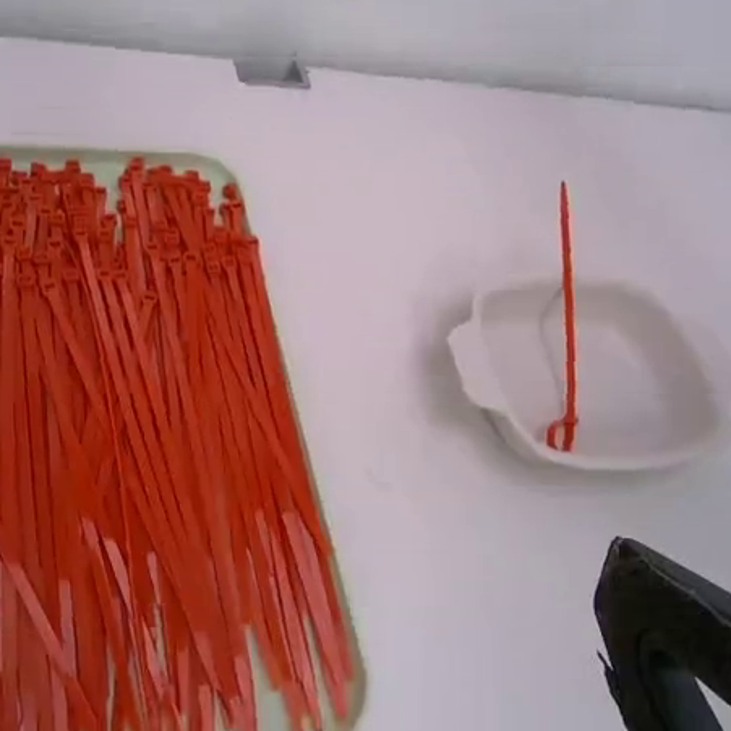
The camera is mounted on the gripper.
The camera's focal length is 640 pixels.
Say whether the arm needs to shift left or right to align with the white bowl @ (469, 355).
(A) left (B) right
(B) right
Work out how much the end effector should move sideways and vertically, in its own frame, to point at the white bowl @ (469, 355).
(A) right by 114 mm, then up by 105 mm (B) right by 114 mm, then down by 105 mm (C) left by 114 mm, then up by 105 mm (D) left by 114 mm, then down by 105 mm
(B) right by 114 mm, then down by 105 mm
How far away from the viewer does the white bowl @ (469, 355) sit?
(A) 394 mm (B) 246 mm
(A) 394 mm
